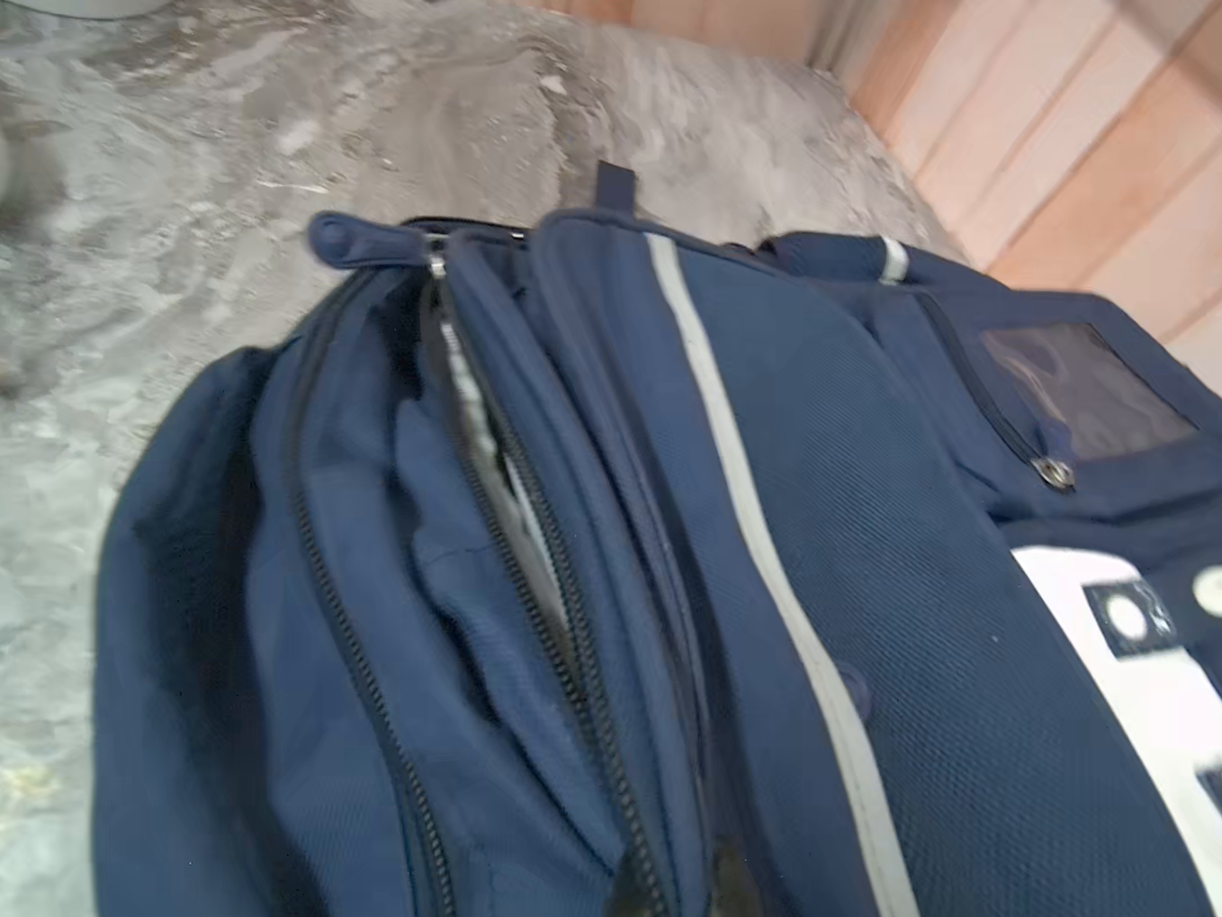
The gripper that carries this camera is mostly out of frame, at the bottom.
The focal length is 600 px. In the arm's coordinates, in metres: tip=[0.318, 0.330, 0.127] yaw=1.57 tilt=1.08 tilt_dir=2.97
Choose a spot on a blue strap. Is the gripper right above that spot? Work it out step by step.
Blue strap: pixel (618, 181)
Spot straight below the gripper: (551, 915)
Error right in the image ≈ 0.001 m
Error up in the image ≈ 0.373 m
Image right, in the arm's axes = (cos(yaw), sin(yaw)) = (cos(1.57), sin(1.57)) = (0.001, 1.000)
Image up, in the arm's axes = (-sin(yaw), cos(yaw)) = (-1.000, 0.001)
Move = error right × image right + error up × image up = 0.001 × (0.001, 1.000) + 0.373 × (-1.000, 0.001) = (-0.373, 0.001) m
Target = tip + move = (0.318, 0.330) + (-0.373, 0.001) = (-0.055, 0.331) m
Distance to move = √((-0.373)² + 0.001²) = 0.373 m
Lined up (within 0.02 m)? 0.373 ≥ 0.02, so no
